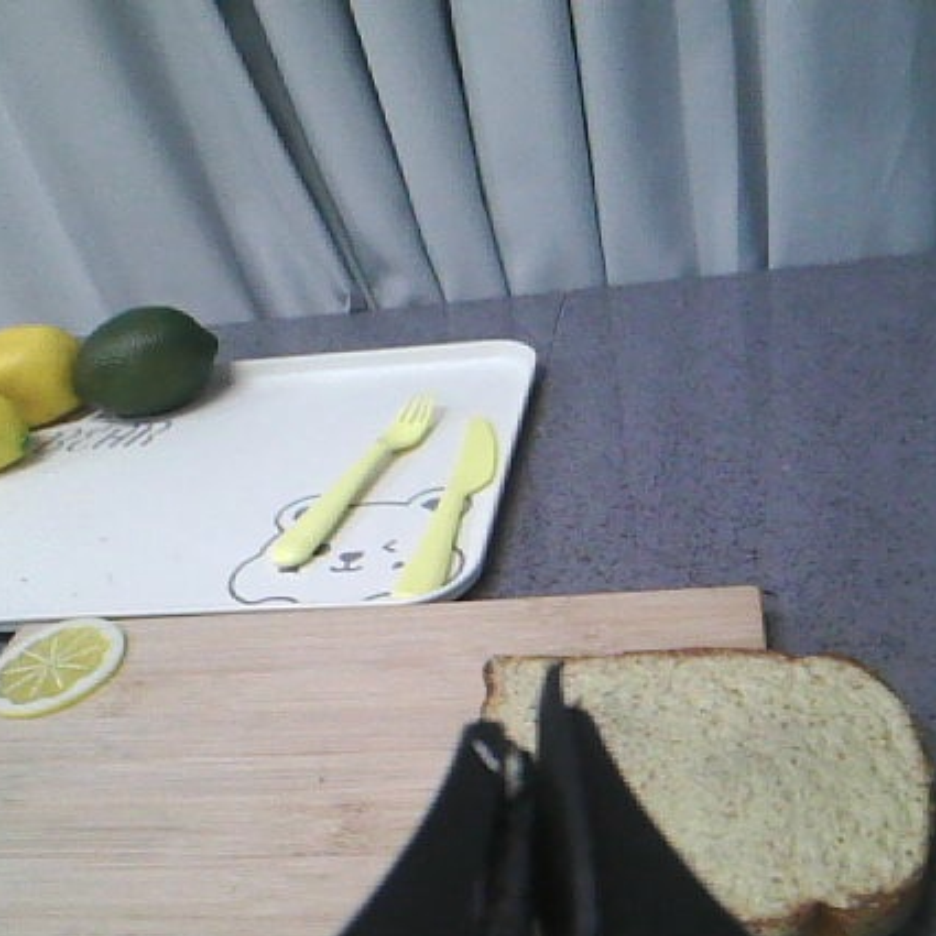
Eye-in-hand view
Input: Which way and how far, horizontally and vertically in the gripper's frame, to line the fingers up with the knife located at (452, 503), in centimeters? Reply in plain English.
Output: Move 3.5 cm to the left and 12.0 cm down.
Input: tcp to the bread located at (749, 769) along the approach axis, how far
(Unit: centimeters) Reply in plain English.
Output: The bread located at (749, 769) is 19.4 cm ahead.
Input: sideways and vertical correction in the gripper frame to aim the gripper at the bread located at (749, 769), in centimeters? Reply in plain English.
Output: The alignment correction needed for the bread located at (749, 769) in gripper coordinates is 7.1 cm to the right and 12.8 cm down.
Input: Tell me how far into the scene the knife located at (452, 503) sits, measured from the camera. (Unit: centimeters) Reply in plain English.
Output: Estimated at 54.6 cm.
